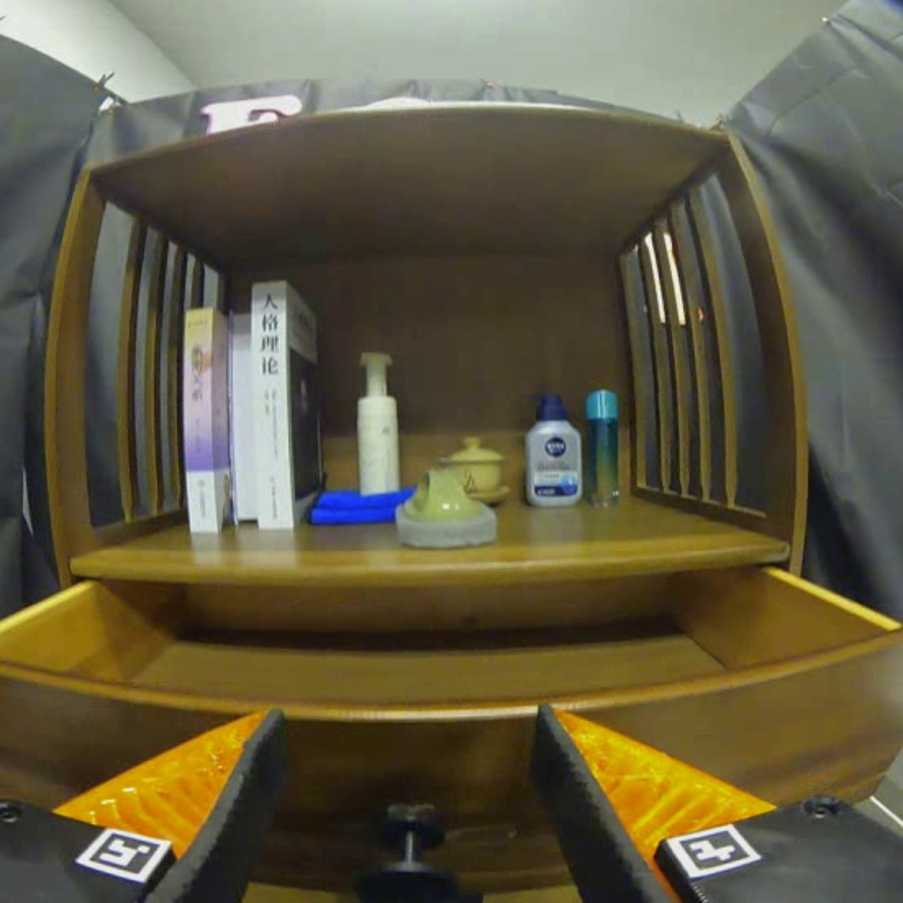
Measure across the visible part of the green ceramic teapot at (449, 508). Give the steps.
Physical span ≈ 7.0 cm
Opposite edges: (399, 508), (492, 508)
Span in the image = 492 - 399 = 93 px
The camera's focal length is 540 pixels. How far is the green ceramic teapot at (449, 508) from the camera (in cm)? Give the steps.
Depth = focal length · physical span / span in the image = 540 · 7.0 / 93 = 40.6 cm
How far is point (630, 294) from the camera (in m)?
0.594
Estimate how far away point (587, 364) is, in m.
0.646
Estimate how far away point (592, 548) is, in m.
0.361
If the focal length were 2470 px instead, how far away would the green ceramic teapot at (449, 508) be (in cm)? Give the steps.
Depth = focal length · physical span / span in the image = 2470 · 7.0 / 93 = 185.9 cm
